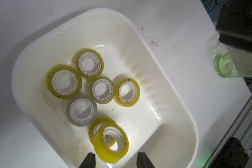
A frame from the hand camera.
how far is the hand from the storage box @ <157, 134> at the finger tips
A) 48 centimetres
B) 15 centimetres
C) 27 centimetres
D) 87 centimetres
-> B) 15 centimetres
